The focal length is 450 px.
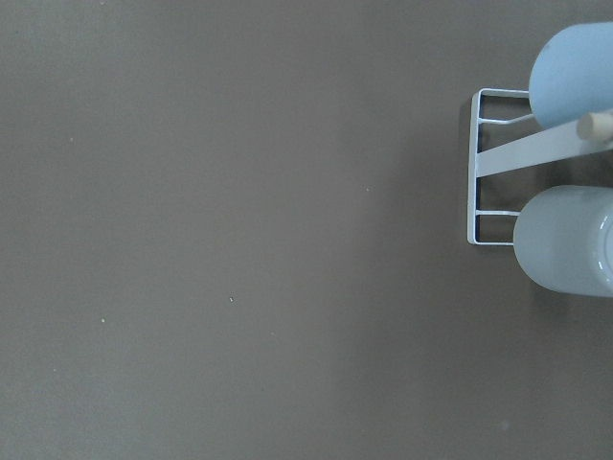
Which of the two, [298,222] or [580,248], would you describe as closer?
[580,248]

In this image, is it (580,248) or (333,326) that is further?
(333,326)

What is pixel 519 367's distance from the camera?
394 millimetres

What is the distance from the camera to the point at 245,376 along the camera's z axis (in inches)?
15.13

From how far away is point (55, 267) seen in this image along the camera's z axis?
1.236 ft

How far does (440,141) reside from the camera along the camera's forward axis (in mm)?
388

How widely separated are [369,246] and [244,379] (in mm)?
157

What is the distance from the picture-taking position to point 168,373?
38.2 cm

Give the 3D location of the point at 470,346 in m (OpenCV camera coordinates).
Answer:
(0.144, 0.100, 0.392)

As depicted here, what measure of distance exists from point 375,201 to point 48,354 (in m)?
0.308

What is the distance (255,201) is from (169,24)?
16.6 centimetres

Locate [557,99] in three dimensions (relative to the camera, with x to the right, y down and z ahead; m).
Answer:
(0.165, -0.088, 0.292)

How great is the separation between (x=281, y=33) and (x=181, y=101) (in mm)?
103

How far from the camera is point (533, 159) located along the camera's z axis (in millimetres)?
296

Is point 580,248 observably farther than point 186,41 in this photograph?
No

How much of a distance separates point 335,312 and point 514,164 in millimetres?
184

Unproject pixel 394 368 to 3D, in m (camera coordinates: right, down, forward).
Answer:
(0.076, 0.119, 0.389)

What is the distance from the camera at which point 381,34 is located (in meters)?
0.384

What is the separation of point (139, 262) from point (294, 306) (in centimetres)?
13.8

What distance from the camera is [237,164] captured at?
15.00 inches

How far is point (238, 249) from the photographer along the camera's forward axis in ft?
1.255
